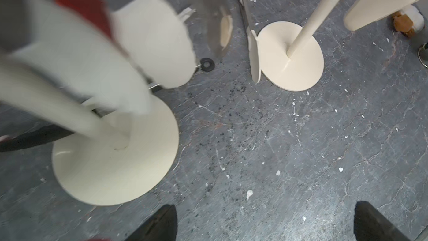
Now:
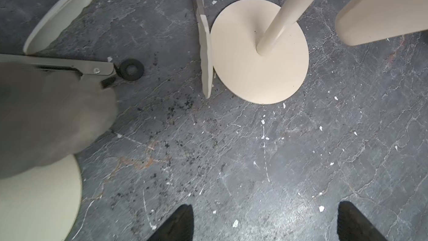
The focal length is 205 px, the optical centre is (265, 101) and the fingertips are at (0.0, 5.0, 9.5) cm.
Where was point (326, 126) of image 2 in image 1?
[340, 109]
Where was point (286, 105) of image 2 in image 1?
[309, 93]
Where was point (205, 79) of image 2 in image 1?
[254, 73]
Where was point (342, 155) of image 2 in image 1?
[354, 131]
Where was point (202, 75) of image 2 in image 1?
[251, 70]
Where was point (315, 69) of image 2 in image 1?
[329, 69]
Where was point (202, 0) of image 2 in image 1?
[250, 21]
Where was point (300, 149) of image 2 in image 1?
[321, 125]
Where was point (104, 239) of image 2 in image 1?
[192, 173]
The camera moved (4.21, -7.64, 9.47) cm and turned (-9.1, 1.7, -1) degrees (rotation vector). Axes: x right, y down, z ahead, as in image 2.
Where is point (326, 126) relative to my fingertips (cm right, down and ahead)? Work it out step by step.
Same point in image 1: (340, 109)
Lens distortion: small
With the camera's turn undone = (340, 109) rotated by (9.1, -1.7, 1) degrees = (334, 78)
Disparity in y = 78 - 126 = -48 px
Pixels from centre = 78 - 101 = -23 px
Depth = (focal length · move down - pixels from centre · move ahead) / disparity = (205 · (-7.64) - (-23) · 9.47) / (-48) = (-1566.2 - (-217.81)) / (-48) = -1348.39 / (-48) = 28.1 cm
Right of the camera ≈ 8.4 cm
Down from the camera ≈ 3.2 cm
From the fingertips = (right, down, depth) - fingertips = (8.4, 3.2, 28.1) - (0.0, 5.0, 9.5) = (8.4, -1.8, 18.6) cm
Would closing now pinch that exact spot? no
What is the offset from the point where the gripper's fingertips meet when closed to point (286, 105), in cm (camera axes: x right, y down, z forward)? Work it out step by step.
Same point in image 1: (309, 93)
Lens distortion: small
With the camera's turn undone = (309, 93) rotated by (9.1, -1.7, 1) degrees = (304, 61)
Disparity in y = 61 - 105 = -44 px
Pixels from centre = 61 - 101 = -40 px
Depth = (focal length · move down - pixels from centre · move ahead) / disparity = (205 · (-7.64) - (-40) · 9.47) / (-44) = (-1566.2 - (-378.8)) / (-44) = -1187.4 / (-44) = 27.0 cm
Right of the camera = (x - centre x) · depth / focal length = (286 - 265) · 27.0 / 205 = 2.8 cm
Down from the camera = (y - centre y) · depth / focal length = (105 - 101) · 27.0 / 205 = 0.5 cm
From the fingertips = (right, down, depth) - fingertips = (2.8, 0.5, 27.0) - (0.0, 5.0, 9.5) = (2.8, -4.5, 17.5) cm
Would closing now pinch that exact spot? no
